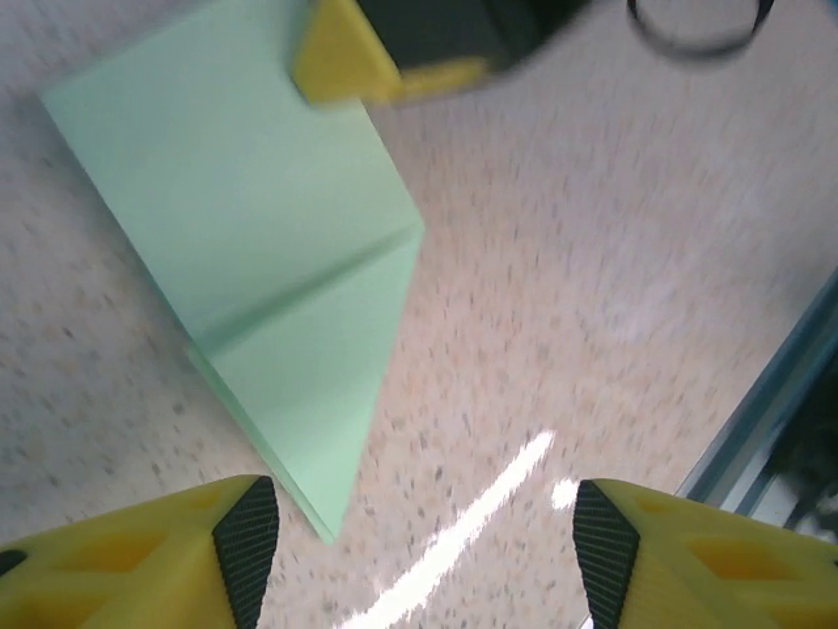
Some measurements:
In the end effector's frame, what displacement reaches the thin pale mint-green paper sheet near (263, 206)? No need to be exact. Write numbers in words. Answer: two inches left, one inch up, four inches forward
